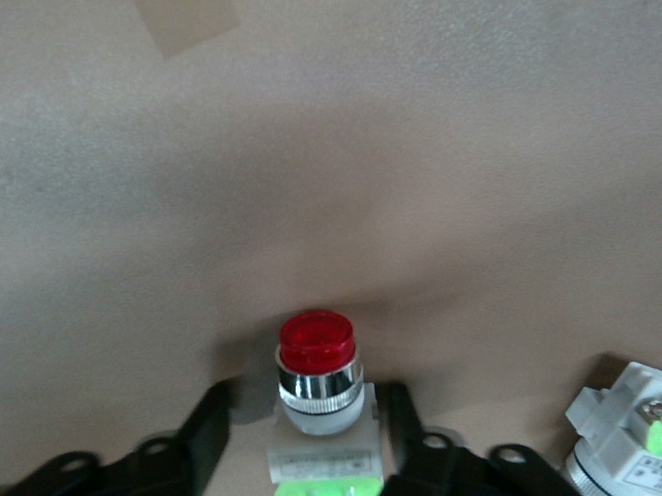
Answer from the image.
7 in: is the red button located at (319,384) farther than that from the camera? No.
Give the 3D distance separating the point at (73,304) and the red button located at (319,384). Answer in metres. 0.091 m.
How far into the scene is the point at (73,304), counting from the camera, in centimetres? 13.8 cm.
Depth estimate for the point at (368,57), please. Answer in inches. 4.4 in.
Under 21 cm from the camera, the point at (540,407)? Yes.
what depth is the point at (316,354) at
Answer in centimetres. 11.9 cm.
